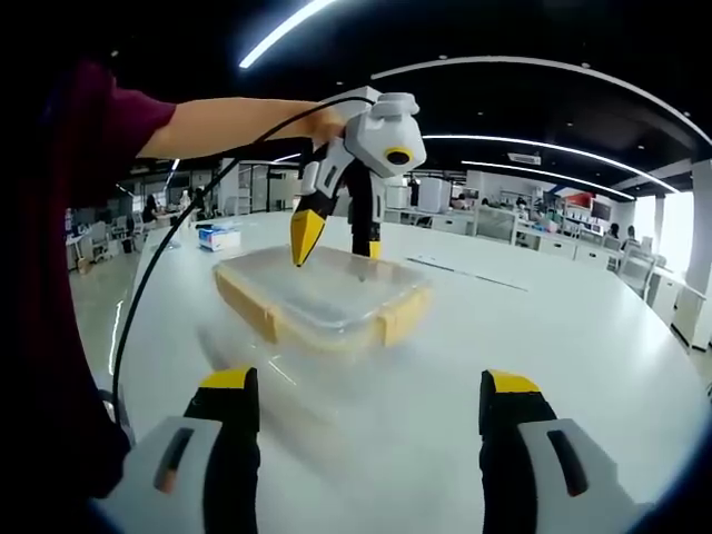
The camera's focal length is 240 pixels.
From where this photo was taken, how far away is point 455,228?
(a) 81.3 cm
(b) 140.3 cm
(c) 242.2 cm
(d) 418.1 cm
c
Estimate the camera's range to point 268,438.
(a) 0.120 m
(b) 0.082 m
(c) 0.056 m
a
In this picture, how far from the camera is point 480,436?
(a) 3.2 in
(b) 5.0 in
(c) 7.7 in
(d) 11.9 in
b
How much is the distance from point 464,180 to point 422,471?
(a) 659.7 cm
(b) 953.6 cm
a
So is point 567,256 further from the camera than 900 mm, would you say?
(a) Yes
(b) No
a
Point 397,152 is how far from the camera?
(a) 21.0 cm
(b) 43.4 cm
a
